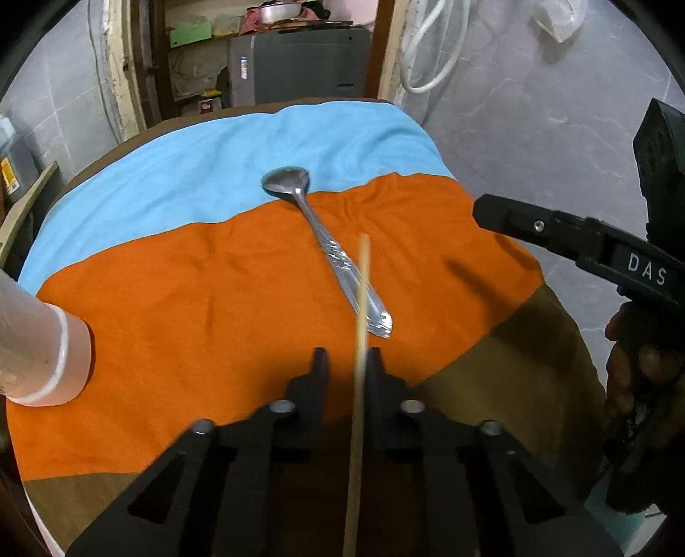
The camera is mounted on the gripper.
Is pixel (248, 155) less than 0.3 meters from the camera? Yes.
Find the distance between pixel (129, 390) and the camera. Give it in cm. 9.7 centimeters or so.
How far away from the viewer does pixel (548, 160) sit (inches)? Its depth is about 15.7 inches.
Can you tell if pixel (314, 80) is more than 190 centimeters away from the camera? No.
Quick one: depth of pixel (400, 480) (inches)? It's 3.6 inches away.
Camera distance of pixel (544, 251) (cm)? Depth: 49.6 centimeters.
